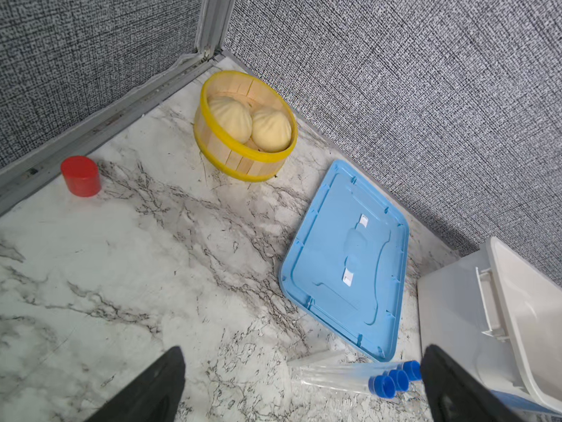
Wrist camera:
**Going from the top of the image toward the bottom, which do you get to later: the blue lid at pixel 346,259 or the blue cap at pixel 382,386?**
The blue cap.

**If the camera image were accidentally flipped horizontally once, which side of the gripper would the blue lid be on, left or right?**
Left.

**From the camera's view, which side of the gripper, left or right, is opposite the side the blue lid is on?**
Left.

